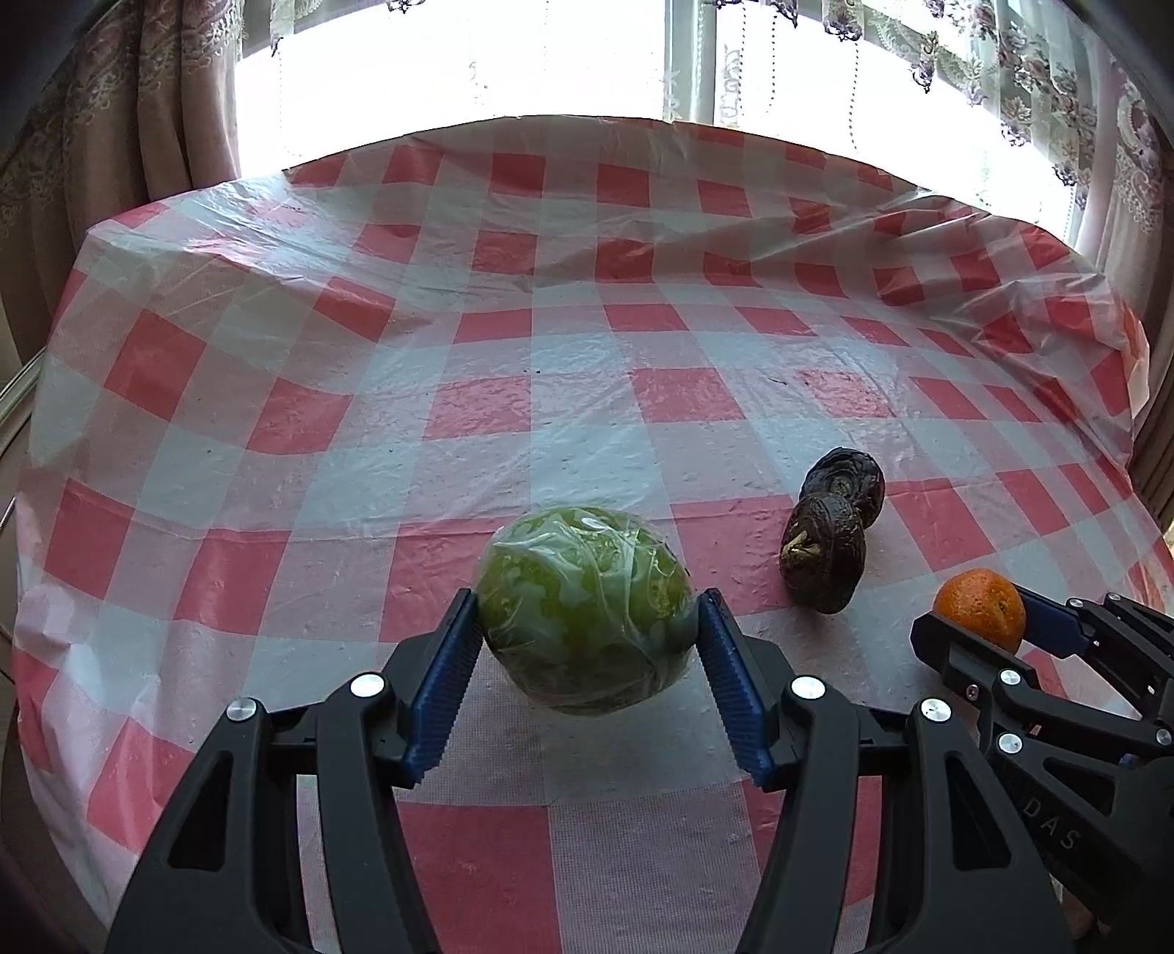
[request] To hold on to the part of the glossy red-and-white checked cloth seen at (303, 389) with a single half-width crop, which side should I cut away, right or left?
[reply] Right
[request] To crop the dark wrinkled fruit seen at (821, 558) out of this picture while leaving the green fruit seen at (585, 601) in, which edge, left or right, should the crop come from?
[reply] Right
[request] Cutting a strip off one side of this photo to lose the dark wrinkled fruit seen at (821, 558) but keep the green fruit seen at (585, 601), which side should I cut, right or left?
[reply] Right
